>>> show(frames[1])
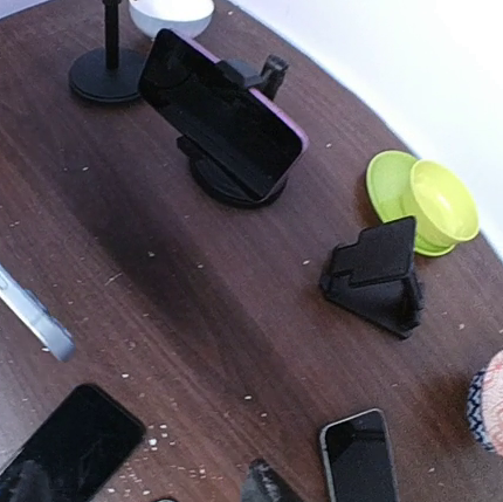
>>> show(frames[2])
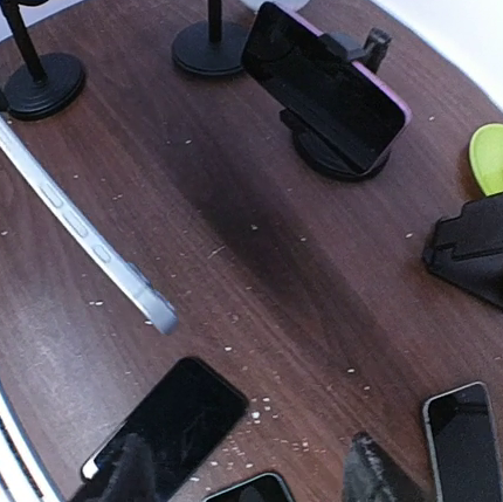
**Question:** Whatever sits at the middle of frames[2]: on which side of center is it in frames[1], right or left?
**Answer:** Left.

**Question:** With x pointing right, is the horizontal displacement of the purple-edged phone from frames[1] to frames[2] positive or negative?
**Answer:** Positive.

